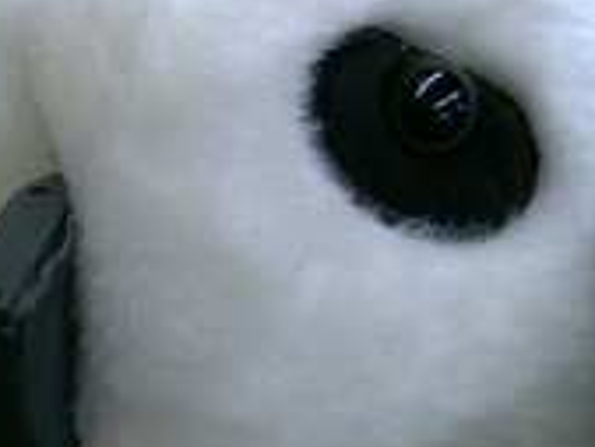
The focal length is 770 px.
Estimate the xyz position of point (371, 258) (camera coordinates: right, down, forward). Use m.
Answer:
(0.008, 0.004, 0.087)

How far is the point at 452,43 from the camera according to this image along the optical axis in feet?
0.29

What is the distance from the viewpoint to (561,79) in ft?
0.29

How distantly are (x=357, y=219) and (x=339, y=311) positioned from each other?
10mm

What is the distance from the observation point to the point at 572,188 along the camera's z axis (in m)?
0.08

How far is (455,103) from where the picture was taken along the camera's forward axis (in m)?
0.08

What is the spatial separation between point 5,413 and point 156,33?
4.4 cm

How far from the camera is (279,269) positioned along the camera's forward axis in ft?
0.28

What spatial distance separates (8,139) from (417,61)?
52mm

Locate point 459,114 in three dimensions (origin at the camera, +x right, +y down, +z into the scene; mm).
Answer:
(17, -11, 81)

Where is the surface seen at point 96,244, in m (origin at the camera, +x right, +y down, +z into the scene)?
(-0.022, 0.002, 0.082)

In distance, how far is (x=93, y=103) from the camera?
0.09 metres

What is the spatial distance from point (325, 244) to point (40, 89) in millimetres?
43

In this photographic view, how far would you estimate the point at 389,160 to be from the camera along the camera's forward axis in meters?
0.08

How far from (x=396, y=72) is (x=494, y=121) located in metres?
0.01

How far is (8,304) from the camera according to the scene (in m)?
0.07

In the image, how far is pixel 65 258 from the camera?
0.263ft

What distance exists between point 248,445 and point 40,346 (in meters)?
0.03
